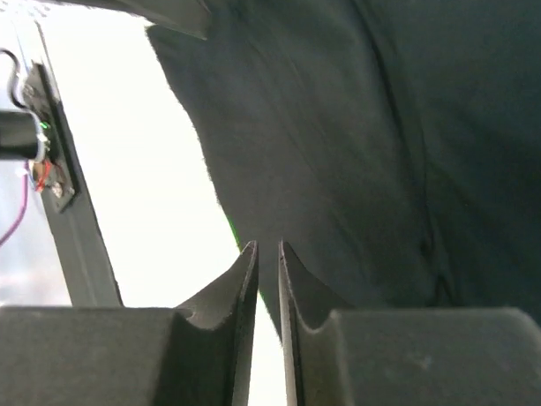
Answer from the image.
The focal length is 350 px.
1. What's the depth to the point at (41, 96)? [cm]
It's about 44.6cm away.
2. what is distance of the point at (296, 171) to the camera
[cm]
21.9cm from the camera.
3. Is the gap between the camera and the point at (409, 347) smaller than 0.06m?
yes
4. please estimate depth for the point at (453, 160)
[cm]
Estimated at 16.3cm.
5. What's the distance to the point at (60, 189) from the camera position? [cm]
The point at (60, 189) sits about 43.7cm away.
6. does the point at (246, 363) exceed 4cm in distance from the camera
yes
